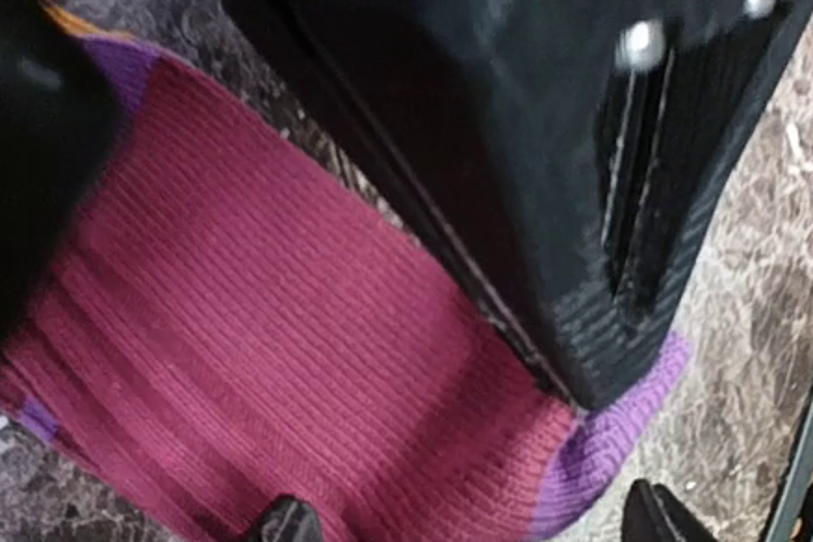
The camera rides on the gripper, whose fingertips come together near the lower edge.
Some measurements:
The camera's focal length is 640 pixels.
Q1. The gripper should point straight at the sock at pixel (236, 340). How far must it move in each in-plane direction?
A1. left: 40 mm, up: 18 mm

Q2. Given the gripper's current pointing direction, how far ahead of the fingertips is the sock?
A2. about 21 mm

